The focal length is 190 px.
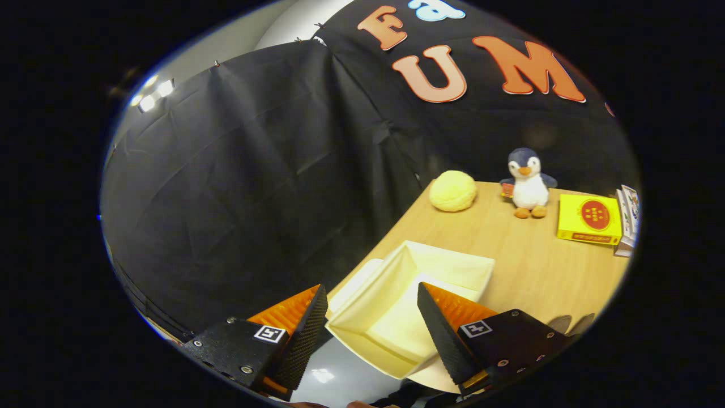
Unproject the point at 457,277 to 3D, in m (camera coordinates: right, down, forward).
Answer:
(0.184, 0.158, 0.333)

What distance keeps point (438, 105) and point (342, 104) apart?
479mm

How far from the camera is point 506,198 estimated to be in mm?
518

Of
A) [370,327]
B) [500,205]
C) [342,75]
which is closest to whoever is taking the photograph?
[370,327]

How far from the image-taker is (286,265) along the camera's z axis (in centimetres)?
79.7

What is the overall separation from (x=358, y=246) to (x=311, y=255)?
0.279 m

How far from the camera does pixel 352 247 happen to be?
100.7 centimetres

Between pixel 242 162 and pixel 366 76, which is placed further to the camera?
pixel 366 76

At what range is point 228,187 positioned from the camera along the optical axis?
595 mm

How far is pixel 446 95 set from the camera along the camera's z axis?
57.8 cm

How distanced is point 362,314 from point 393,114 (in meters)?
1.019

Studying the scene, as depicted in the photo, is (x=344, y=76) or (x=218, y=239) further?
(x=344, y=76)

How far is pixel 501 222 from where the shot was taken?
0.468 m

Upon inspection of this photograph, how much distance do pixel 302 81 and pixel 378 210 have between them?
0.915m

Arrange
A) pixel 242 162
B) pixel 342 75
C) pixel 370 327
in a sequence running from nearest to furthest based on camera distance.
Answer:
1. pixel 370 327
2. pixel 242 162
3. pixel 342 75

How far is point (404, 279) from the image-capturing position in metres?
0.391

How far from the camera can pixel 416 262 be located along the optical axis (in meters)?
0.402

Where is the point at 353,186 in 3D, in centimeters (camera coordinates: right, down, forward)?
(-7.7, -14.3, 93.4)

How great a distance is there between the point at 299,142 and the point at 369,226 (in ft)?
2.050

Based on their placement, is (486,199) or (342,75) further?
(342,75)

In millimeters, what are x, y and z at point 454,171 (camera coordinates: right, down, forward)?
(307, -164, 604)

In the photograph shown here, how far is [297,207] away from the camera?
792 mm

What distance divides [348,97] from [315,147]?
378 mm
